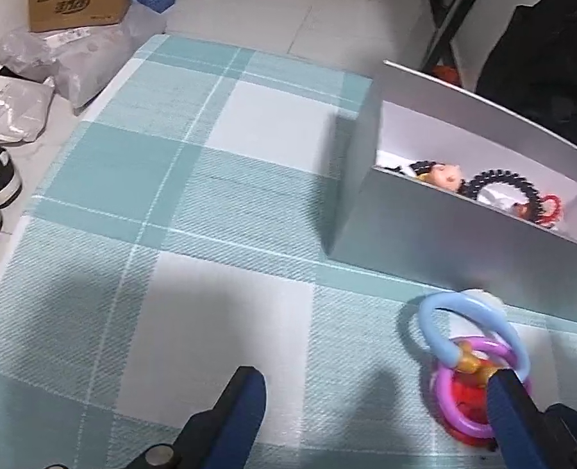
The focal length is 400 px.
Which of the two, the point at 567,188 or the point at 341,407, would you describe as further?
the point at 567,188

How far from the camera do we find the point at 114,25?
32.85 inches

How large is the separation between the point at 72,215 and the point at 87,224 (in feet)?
0.04

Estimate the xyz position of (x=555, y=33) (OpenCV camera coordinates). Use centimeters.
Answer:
(33.5, -28.8, 39.2)

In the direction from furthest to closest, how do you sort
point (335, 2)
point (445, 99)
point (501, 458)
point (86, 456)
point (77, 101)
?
point (335, 2) > point (77, 101) > point (445, 99) > point (501, 458) > point (86, 456)

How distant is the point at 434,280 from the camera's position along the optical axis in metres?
0.19

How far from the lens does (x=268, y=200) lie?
20.9 cm

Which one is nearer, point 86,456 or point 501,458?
point 86,456

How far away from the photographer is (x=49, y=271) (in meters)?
0.16

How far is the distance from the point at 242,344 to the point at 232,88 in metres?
0.18

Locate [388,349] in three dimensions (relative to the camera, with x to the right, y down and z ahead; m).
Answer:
(0.044, 0.052, 0.170)

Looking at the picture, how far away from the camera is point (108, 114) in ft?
0.73

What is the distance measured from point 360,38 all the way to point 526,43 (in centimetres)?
93.6

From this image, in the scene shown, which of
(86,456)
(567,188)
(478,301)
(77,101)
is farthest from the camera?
(77,101)

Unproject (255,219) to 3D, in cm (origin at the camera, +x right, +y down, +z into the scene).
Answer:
(-1.7, -0.7, 19.9)

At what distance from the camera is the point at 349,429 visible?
0.14m

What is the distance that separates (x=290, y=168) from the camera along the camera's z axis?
226mm

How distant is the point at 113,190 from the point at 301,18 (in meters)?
1.35

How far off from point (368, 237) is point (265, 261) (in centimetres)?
4.9

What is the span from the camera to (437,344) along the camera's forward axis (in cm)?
15.0

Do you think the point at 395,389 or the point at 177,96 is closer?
the point at 395,389

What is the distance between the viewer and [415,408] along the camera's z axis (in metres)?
0.15

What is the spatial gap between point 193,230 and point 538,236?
161 mm
